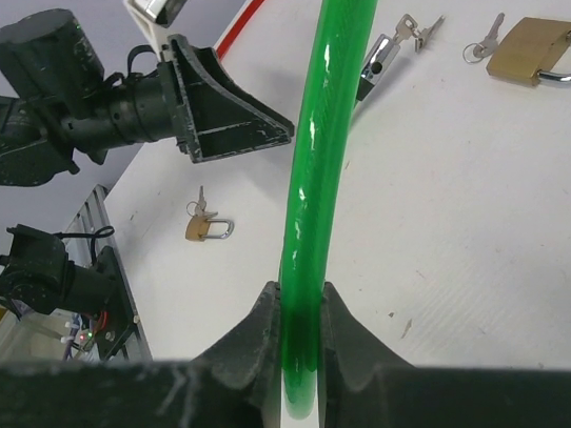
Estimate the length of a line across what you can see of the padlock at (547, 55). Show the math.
Actual span ≈ 4.5 cm
Opposite edges: (545, 80), (552, 20)
Span in pixels = √((552 - 545)² + (80 - 20)²) = 60 px
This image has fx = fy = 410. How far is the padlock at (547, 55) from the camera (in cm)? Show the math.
Depth = focal length × actual span / span in pixels = 410 × 4.5 / 60 = 30.8 cm
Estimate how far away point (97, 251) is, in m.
0.68
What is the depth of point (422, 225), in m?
0.31
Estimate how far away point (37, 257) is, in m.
0.49
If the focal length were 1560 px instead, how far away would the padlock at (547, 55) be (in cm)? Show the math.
Depth = focal length × actual span / span in pixels = 1560 × 4.5 / 60 = 117.0 cm
